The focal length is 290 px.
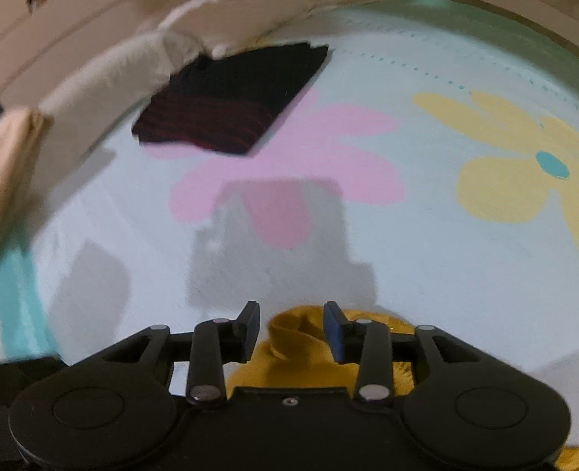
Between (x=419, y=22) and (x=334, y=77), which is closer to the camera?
(x=334, y=77)

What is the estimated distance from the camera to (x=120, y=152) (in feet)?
1.087

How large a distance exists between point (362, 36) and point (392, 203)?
1.256 feet

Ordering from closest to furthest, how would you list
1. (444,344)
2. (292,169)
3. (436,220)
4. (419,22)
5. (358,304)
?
(444,344) → (358,304) → (436,220) → (292,169) → (419,22)

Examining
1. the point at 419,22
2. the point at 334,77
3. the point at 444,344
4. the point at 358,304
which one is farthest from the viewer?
the point at 419,22

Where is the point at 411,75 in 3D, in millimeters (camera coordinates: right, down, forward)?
(162, -216, 319)

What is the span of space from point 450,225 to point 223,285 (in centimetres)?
17.6

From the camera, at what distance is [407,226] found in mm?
203

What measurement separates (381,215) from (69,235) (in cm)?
32.7

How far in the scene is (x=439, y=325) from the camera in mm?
160

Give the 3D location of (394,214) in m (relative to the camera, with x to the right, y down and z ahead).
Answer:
(0.080, -0.017, 0.211)

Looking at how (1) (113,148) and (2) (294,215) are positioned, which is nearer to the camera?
(2) (294,215)

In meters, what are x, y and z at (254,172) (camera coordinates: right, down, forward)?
(-0.032, -0.057, 0.258)

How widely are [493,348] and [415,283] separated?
7.4 cm

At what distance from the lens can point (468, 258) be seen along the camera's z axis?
180 millimetres

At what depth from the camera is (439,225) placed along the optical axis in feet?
0.653

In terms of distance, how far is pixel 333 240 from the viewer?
206 mm

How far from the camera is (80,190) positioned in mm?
304

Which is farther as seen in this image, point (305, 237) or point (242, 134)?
point (242, 134)

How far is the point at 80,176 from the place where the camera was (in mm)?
322

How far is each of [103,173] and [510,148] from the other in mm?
484

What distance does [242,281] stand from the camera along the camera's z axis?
19.9cm

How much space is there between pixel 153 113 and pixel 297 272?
293mm
